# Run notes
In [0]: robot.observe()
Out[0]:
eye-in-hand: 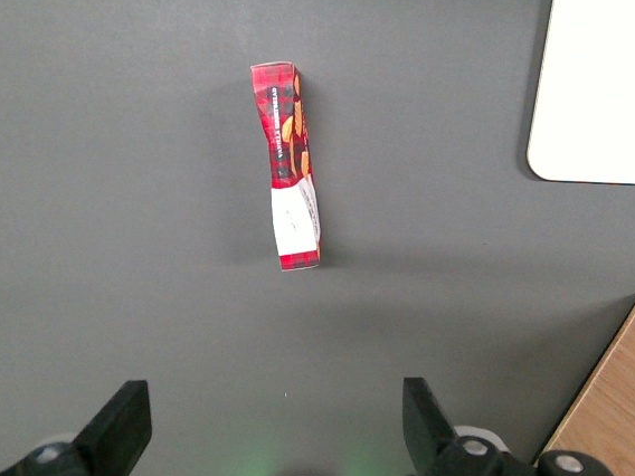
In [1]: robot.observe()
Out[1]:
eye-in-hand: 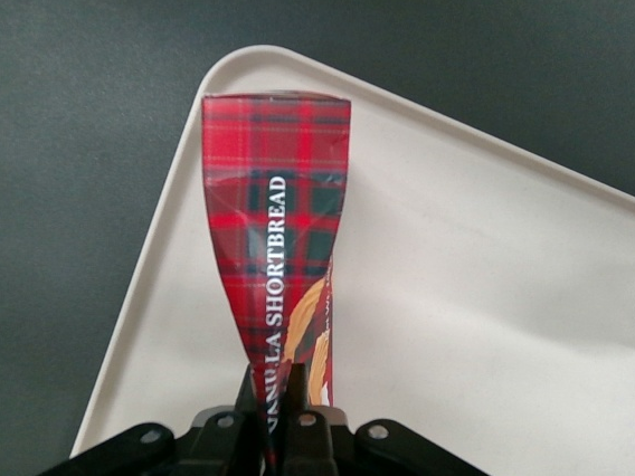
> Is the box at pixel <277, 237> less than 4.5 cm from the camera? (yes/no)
no
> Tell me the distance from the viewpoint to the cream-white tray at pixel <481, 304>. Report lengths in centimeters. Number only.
24.2
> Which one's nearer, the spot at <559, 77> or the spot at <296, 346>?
spot at <296, 346>
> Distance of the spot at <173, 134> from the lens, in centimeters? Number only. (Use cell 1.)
21.4
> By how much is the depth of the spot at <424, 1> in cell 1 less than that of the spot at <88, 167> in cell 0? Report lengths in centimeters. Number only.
30.9
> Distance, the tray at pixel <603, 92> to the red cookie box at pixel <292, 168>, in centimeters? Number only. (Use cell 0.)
38.3
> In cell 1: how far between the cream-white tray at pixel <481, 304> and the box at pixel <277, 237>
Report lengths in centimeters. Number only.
17.1
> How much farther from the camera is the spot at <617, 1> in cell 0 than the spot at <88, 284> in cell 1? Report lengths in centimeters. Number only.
28.8
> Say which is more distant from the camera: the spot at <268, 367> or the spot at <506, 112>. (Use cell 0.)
spot at <268, 367>
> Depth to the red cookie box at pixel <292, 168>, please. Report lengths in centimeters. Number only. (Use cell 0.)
46.0
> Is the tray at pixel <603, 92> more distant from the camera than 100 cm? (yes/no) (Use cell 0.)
no
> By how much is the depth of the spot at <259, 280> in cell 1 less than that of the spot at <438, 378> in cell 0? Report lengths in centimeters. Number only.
50.9
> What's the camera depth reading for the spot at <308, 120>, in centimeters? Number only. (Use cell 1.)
10.7
